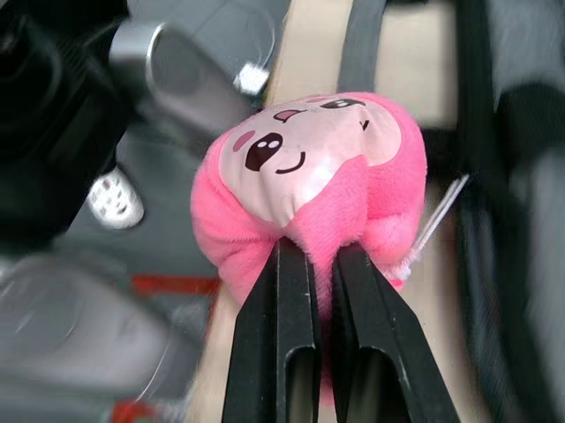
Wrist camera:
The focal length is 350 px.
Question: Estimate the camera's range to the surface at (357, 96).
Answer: The estimated depth of the surface at (357, 96) from the camera is 11.2cm.

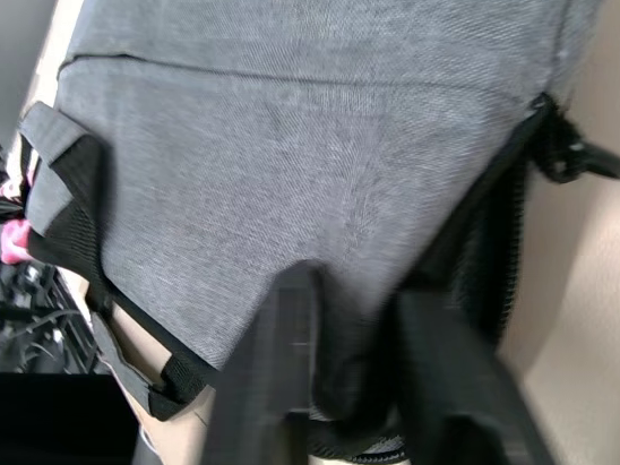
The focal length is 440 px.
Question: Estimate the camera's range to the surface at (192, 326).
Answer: The estimated depth of the surface at (192, 326) from the camera is 12.1cm.

